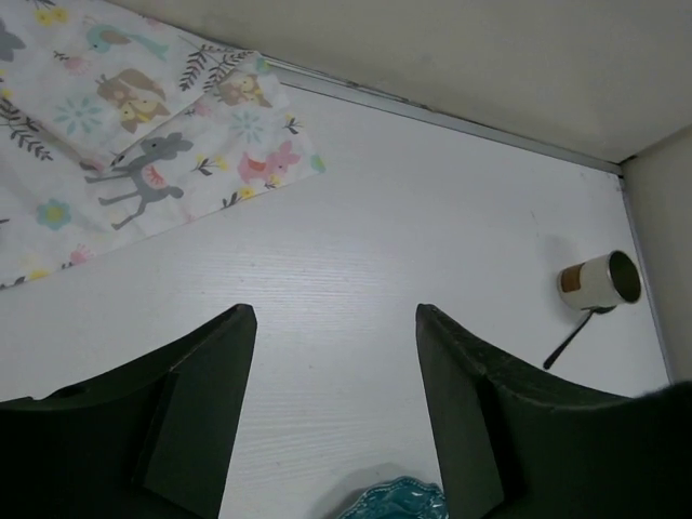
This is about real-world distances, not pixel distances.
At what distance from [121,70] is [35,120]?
0.304 feet

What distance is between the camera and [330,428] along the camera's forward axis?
16.53 inches

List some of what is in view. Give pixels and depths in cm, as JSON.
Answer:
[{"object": "small white cup", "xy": [597, 279], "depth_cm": 58.0}, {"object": "cloth placemat", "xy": [152, 130], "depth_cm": 40.7}, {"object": "dark spoon", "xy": [568, 341], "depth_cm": 61.3}]

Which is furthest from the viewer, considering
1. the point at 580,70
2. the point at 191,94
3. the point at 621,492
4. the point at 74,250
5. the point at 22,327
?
the point at 580,70

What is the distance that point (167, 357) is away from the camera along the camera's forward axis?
0.308 feet

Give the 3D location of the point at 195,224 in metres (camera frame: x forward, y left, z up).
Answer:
(0.413, 0.151, 0.040)

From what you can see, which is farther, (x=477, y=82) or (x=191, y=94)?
(x=477, y=82)

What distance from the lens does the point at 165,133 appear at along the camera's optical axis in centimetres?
42.6

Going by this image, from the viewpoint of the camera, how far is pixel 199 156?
0.434 meters

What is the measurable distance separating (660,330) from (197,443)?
882 millimetres

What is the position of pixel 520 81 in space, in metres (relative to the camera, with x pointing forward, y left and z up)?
(0.591, -0.241, 0.259)

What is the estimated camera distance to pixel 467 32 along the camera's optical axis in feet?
1.645

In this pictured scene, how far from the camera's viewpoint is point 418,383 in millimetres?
479

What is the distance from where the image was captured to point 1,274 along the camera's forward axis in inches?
13.10

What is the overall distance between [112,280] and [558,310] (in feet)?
1.895

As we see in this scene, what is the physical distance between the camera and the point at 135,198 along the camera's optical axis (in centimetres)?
39.4

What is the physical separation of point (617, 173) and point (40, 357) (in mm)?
941

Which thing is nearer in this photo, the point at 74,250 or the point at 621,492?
the point at 621,492
